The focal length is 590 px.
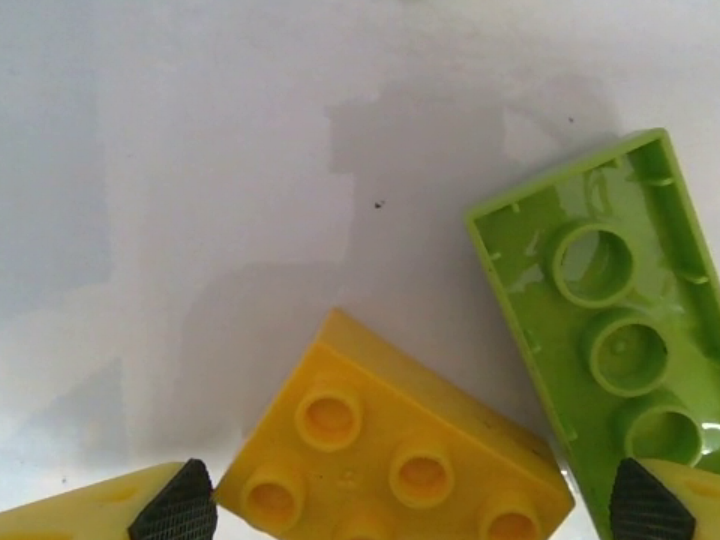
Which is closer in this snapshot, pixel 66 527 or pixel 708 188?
pixel 66 527

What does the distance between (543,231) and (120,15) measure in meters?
0.076

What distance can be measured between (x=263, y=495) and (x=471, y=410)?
0.036m

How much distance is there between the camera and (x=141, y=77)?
0.099m

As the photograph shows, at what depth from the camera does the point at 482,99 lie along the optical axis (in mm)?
95

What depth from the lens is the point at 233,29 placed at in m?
0.096

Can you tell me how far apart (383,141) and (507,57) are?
0.024 m

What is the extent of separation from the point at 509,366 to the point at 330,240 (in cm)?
3.9

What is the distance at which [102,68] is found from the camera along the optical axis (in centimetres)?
9.9

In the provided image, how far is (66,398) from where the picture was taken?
112mm

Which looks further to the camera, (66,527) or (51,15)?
(51,15)

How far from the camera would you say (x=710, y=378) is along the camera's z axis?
9.1cm

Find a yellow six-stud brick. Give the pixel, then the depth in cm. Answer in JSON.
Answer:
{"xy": [401, 480], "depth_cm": 8.7}

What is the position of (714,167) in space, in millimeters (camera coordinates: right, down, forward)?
(59, -17, 94)

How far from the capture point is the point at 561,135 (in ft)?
0.312

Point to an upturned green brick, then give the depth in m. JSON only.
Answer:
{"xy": [626, 347], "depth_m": 0.091}

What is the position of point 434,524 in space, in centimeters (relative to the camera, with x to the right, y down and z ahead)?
(1.2, 3.9, 9.0)

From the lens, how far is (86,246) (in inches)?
4.15
